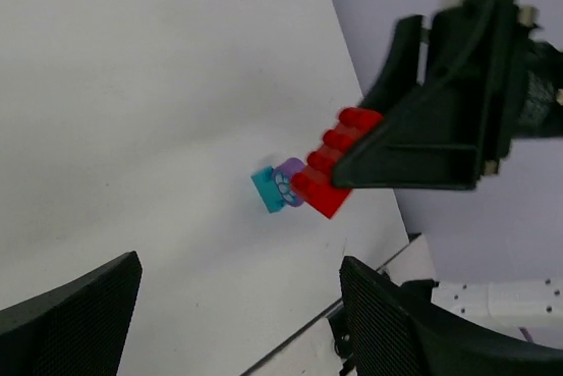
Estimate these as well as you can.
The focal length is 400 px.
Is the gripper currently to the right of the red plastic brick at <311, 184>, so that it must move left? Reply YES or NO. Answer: NO
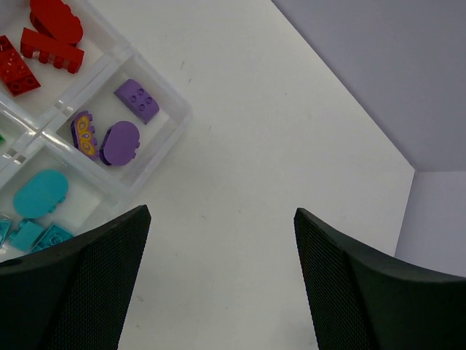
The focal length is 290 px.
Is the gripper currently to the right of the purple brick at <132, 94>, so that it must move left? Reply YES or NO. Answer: YES
